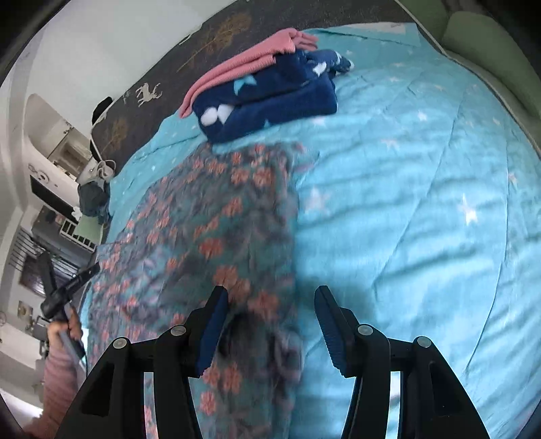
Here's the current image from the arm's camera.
range to the turquoise star-print quilt seen at (422, 176) (cm): 14.4
the spot at (314, 241) camera range (cm): 14.5
front-most of the spot at (192, 185), the spot at (312, 311): spot at (312, 311)
line length the turquoise star-print quilt seen at (422, 176) to the spot at (312, 311) (cm): 15.0
